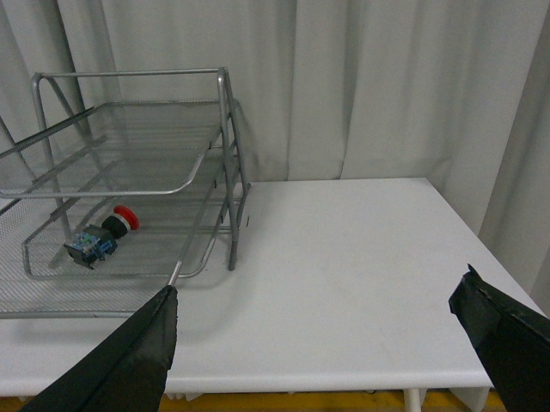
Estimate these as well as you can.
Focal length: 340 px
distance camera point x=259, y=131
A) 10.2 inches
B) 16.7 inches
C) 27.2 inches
C)
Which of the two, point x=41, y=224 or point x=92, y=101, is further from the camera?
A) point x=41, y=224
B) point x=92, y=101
B)
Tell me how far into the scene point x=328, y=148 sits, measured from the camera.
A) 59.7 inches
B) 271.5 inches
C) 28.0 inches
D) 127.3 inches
C)
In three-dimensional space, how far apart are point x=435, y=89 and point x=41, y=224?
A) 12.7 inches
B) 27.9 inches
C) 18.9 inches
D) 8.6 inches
B)
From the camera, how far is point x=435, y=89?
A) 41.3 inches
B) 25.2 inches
B)
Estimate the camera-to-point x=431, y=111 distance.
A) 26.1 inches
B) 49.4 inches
A)
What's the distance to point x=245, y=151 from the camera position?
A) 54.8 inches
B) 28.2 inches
B)
